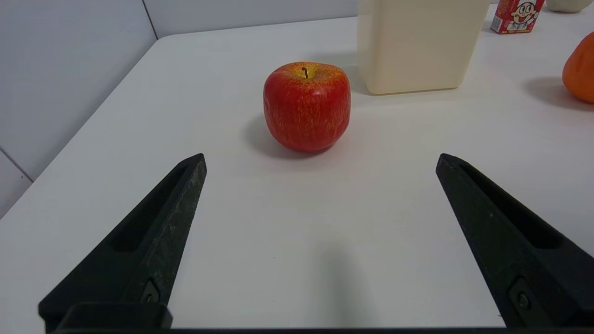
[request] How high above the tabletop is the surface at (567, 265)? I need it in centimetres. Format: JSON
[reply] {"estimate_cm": 10.5}
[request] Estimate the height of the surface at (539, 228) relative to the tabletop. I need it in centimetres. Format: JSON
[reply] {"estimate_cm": 10.2}
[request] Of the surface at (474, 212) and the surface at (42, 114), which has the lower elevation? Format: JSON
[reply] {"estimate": "surface at (42, 114)"}
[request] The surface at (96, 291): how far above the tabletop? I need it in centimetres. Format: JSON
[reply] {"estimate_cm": 11.4}
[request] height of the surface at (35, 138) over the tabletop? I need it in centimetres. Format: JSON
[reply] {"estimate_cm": 2.1}
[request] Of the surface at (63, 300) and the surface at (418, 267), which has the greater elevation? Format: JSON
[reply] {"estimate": "surface at (63, 300)"}
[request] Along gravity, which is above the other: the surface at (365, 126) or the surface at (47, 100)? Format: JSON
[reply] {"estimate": "surface at (47, 100)"}
